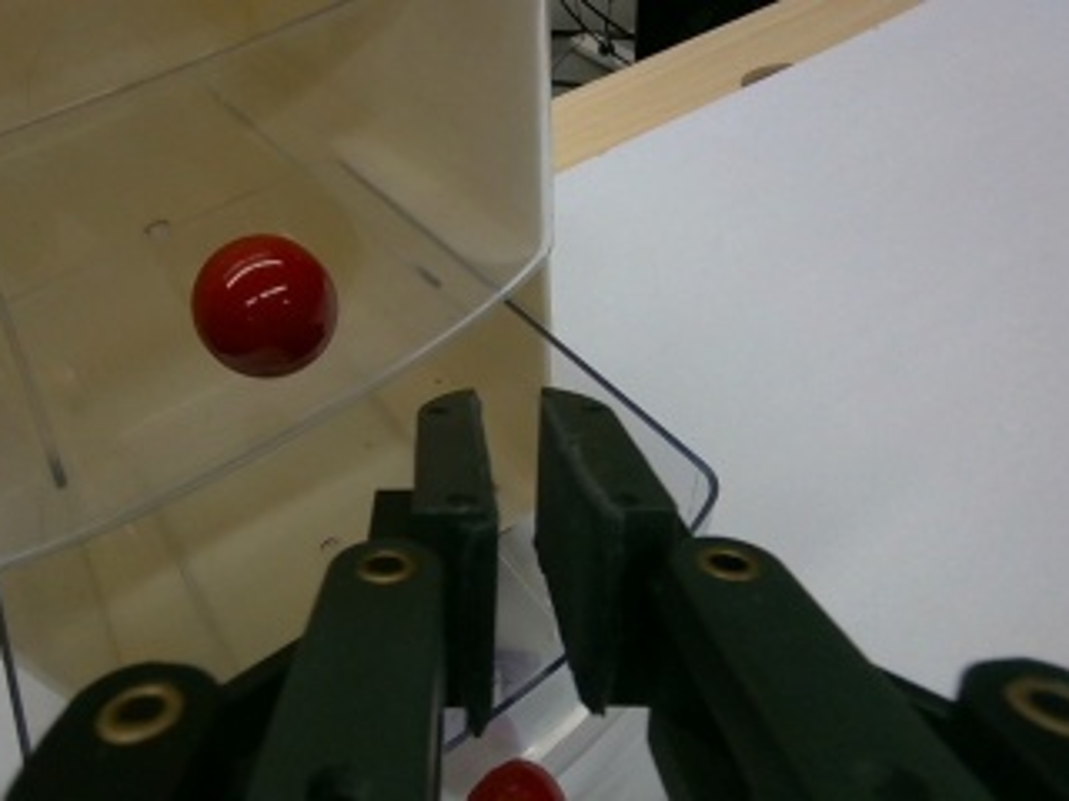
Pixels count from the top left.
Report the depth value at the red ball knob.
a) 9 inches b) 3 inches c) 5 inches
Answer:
b
